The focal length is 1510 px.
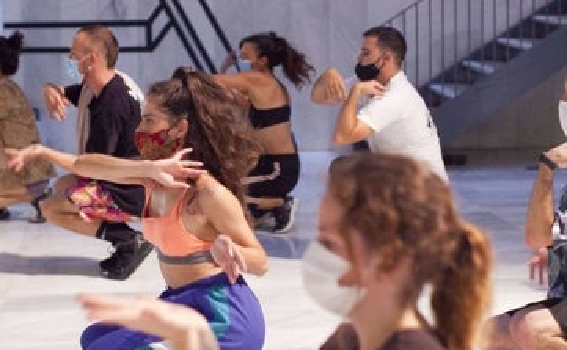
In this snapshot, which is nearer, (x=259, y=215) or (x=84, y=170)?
(x=84, y=170)

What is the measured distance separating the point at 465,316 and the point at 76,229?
198 inches

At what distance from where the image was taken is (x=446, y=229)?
2443mm

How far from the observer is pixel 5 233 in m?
8.46

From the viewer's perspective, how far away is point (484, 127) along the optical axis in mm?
12293

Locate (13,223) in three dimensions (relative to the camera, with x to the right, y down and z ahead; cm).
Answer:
(-158, 29, 878)

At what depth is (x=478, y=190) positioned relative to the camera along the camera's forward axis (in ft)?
33.0

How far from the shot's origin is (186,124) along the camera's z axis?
14.8 feet

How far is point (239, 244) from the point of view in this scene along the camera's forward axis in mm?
4374

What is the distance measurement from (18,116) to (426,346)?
6.09m

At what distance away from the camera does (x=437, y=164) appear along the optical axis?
636cm

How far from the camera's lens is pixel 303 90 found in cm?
1198

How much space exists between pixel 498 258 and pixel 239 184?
11.1ft

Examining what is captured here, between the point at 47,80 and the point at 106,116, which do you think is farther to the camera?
the point at 47,80

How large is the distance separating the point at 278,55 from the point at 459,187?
2.37m

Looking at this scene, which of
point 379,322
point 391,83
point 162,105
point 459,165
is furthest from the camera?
point 459,165

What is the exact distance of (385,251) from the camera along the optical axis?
7.88 ft

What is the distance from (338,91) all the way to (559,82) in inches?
219

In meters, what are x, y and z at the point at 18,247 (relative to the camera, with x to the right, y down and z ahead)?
(-1.42, 0.39, 8.05)

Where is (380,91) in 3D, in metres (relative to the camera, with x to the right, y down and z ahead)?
(0.43, -0.36, 6.61)

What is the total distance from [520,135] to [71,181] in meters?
5.67

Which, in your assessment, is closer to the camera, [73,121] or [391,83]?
[391,83]

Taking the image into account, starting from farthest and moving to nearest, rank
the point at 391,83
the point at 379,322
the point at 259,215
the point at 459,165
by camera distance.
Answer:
the point at 459,165 > the point at 259,215 > the point at 391,83 > the point at 379,322
